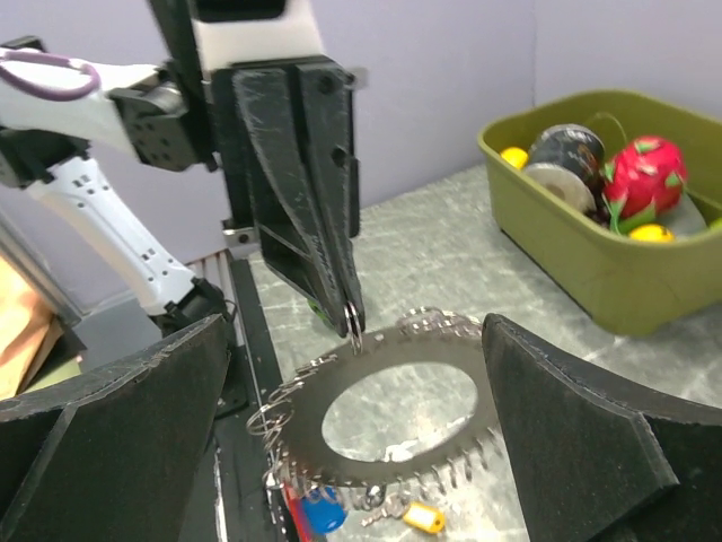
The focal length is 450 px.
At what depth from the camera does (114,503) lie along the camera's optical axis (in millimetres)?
84

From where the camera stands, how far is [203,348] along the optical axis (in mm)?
127

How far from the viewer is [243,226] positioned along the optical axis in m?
0.25

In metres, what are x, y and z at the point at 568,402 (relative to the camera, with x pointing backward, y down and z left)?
(-0.086, 0.026, -0.039)

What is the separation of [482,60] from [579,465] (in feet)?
3.03

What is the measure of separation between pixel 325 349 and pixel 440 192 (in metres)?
0.43

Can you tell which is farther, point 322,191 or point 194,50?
point 194,50

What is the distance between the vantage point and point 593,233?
47.4 cm

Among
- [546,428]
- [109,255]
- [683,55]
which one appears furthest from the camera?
[683,55]

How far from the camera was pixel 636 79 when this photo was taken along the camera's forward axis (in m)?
0.72

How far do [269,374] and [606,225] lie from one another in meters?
0.50

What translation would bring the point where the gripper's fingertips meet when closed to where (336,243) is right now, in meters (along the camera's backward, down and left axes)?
(-0.053, -0.030, 0.010)

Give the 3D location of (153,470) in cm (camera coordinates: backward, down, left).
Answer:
(-9.9, 4.5, 4.9)

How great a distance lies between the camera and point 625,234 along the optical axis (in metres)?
0.57

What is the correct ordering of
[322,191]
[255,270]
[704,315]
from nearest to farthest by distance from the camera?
[322,191], [704,315], [255,270]

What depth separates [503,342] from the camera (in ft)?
0.42

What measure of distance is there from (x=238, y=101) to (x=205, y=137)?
0.13 m

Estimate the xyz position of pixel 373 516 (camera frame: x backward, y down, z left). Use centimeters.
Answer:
(-45.8, 25.7, -0.5)

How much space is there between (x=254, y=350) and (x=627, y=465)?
654mm

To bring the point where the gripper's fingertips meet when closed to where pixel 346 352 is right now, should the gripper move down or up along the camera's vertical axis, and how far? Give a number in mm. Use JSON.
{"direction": "down", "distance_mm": 20}

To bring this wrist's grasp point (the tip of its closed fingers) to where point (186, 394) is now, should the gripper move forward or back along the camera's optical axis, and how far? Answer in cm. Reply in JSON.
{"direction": "back", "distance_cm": 3.3}

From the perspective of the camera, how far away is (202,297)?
580 millimetres

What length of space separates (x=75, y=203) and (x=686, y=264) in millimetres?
659

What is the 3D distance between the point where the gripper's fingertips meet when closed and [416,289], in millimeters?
560

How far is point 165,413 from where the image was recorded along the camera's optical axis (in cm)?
10.4

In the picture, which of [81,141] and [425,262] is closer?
[81,141]

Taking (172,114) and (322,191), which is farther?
(172,114)
